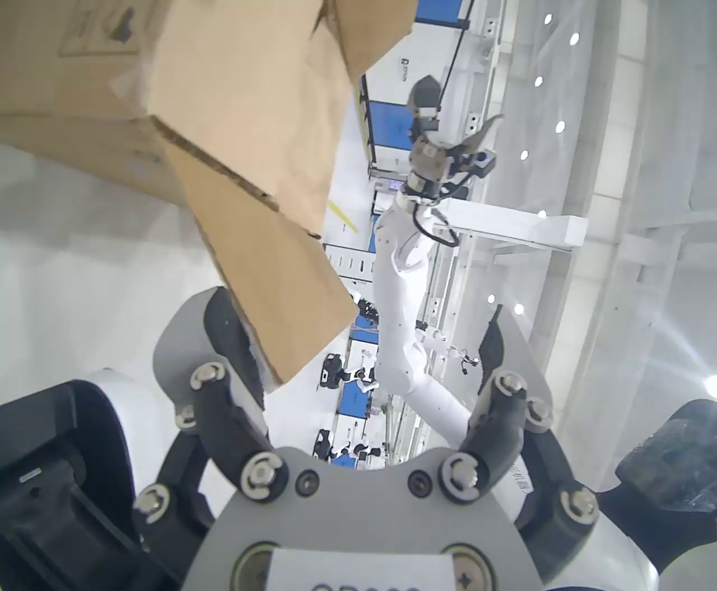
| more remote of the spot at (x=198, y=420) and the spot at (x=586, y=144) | spot at (x=586, y=144) |
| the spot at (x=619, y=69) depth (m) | 4.0 |
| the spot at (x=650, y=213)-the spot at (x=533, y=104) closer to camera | spot at (x=650, y=213) |
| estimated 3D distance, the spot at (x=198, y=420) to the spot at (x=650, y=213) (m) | 6.7 |
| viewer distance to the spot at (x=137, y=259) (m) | 0.3 |
